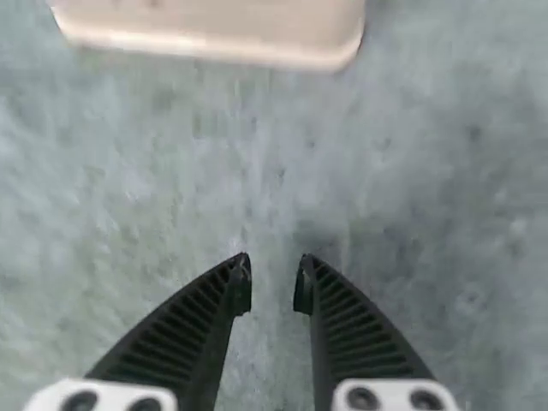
Between the point at (499, 378) and the point at (172, 391), the more distant from the lens is the point at (499, 378).
The point at (38, 362) appears at a camera distance of sixteen centimetres.
The point at (364, 217) appears at a camera distance of sixteen centimetres.
The point at (262, 208) has a depth from the camera of sixteen centimetres.
The camera sees the point at (12, 397) at a depth of sixteen centimetres.
